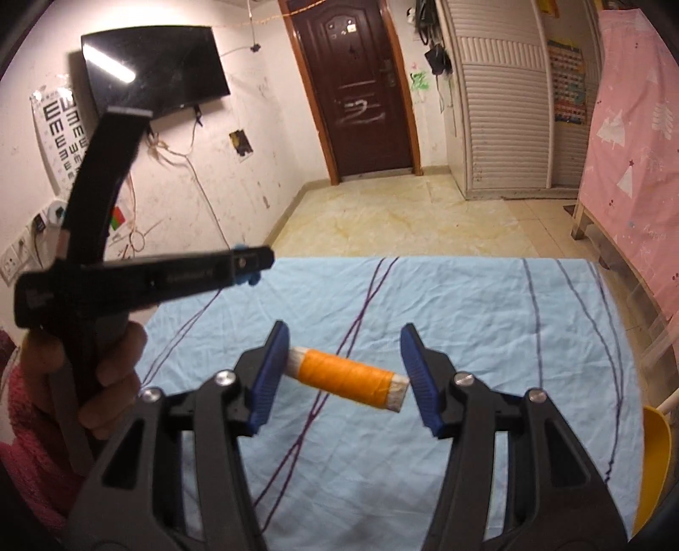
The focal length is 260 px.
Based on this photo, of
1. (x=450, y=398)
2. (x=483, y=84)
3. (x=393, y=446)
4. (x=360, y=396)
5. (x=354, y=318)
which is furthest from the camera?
(x=483, y=84)

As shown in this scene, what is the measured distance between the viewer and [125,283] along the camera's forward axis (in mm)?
79

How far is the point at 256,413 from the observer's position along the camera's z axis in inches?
2.71

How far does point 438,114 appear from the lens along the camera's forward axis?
1.92 metres

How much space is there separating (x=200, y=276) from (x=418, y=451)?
0.555 ft

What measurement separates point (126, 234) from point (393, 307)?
1075mm

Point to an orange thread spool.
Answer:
(346,378)

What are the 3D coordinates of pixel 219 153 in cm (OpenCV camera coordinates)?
(-75.6, -69.2, 134.7)

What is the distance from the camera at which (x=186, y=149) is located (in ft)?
3.55

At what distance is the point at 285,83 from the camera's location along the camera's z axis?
1912mm

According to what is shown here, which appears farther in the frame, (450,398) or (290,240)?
(290,240)

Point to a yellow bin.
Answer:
(656,449)

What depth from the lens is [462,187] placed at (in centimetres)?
181.7

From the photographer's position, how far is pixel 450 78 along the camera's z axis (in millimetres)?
1303

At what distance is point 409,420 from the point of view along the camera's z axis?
0.16 metres

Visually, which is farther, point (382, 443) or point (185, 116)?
point (185, 116)

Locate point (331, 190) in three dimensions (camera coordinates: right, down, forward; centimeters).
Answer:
(-11.8, -73.8, 245.1)

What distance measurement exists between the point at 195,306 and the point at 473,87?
73.35 inches

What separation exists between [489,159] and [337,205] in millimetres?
1288
